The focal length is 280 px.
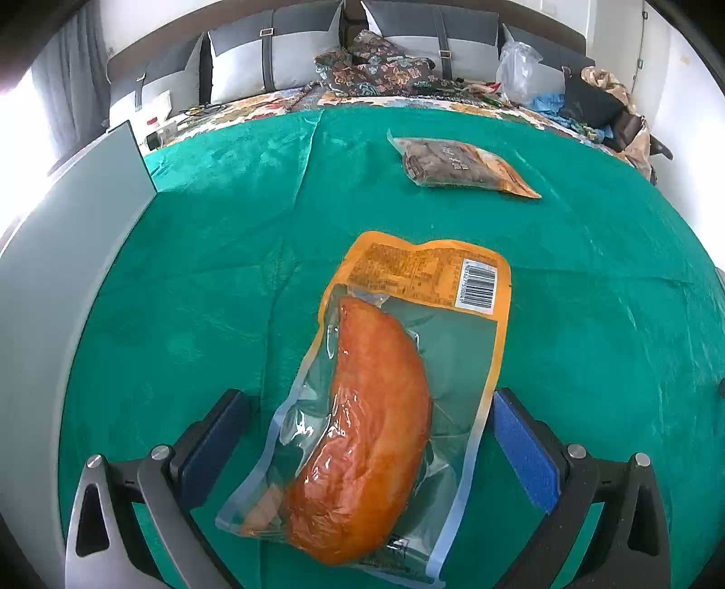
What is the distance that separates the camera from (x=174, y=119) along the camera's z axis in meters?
0.597

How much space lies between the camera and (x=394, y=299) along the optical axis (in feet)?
0.450

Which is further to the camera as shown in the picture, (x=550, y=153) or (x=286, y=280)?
(x=550, y=153)

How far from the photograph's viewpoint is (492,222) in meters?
0.178

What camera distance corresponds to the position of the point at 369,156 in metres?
0.235

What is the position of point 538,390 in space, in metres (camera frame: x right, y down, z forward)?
(0.082, 0.037, 0.111)

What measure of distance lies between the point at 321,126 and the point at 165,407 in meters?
0.336

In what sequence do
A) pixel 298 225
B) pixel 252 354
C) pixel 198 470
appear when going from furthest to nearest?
pixel 298 225
pixel 252 354
pixel 198 470

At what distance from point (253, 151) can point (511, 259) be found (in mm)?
281

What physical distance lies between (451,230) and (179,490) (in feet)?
0.621

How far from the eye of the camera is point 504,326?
5.03 inches

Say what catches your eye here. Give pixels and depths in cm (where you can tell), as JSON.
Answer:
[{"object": "orange vacuum-packed meat snack", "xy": [375, 407], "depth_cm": 8.6}, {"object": "grey box wall", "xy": [68, 271]}, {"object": "green cloth", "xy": [226, 271], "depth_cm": 15.5}]

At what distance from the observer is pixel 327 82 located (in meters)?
0.616

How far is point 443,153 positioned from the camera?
0.675ft

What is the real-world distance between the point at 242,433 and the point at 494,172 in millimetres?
266

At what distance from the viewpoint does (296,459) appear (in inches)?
3.77

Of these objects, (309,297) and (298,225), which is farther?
(298,225)

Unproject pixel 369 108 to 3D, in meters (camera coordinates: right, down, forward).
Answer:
(0.005, -0.305, 0.340)
